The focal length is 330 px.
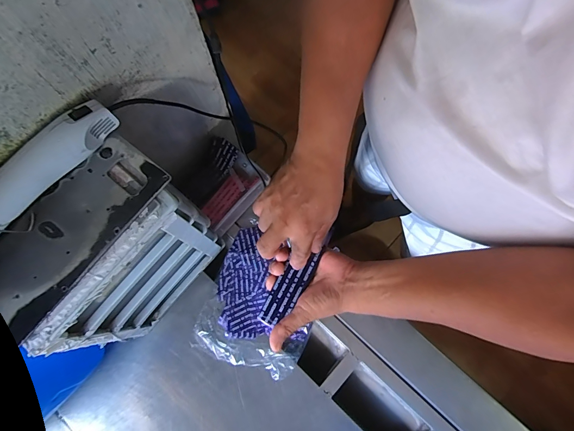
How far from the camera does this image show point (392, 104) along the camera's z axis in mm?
310

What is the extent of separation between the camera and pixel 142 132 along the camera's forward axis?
486 mm

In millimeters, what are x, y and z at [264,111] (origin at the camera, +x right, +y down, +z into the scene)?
(-90, -425, 1339)

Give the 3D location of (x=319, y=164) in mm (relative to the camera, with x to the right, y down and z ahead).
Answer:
(35, -56, 352)

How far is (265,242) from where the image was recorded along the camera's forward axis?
375 millimetres

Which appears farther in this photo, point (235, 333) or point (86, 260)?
point (235, 333)

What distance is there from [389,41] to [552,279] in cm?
25.7

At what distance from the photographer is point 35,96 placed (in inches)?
12.85

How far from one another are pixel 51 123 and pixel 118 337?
0.313 m

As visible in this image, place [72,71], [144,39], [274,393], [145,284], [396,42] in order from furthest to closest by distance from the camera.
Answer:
[274,393] > [145,284] > [144,39] > [72,71] > [396,42]

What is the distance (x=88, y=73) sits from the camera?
0.354 m

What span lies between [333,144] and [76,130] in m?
0.274

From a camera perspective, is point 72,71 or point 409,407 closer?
point 72,71

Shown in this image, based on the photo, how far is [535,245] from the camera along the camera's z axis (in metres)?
0.308

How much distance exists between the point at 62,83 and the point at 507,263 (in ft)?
1.569

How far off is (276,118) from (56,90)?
1.044 meters

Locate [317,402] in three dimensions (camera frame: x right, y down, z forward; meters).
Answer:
(0.051, 0.317, 0.552)

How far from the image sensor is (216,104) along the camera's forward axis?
582mm

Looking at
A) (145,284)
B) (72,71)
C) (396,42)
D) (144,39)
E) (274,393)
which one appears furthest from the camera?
(274,393)

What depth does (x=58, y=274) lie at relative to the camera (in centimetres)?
35.2

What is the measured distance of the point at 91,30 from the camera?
32.5 cm

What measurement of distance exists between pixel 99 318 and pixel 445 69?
455mm

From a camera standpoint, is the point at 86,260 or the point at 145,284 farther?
the point at 145,284
